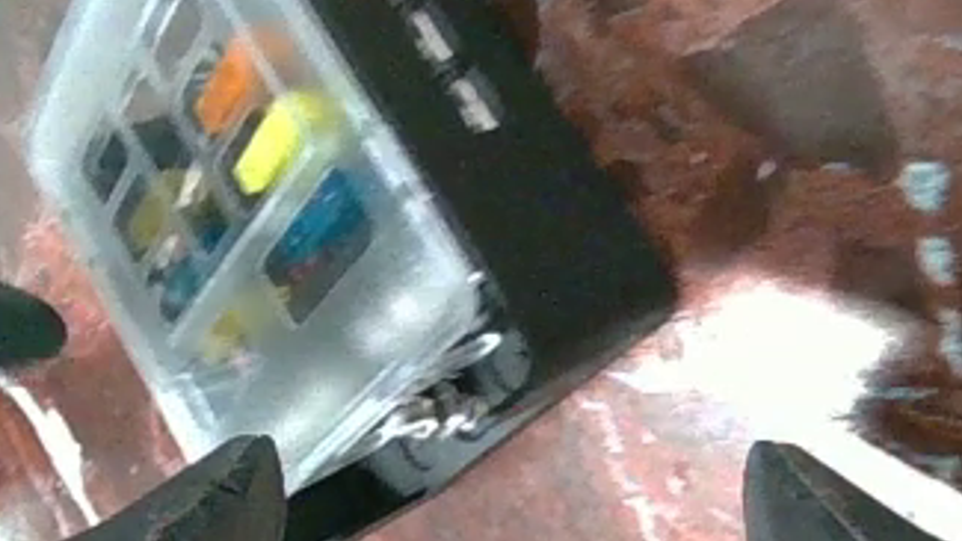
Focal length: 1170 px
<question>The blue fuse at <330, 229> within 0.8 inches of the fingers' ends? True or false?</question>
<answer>False.</answer>
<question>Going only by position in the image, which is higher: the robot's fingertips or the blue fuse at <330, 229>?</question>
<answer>The blue fuse at <330, 229>.</answer>
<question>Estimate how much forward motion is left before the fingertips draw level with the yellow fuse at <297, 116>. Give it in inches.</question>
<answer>1.7</answer>
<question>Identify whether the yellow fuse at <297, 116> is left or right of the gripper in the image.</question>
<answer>left</answer>
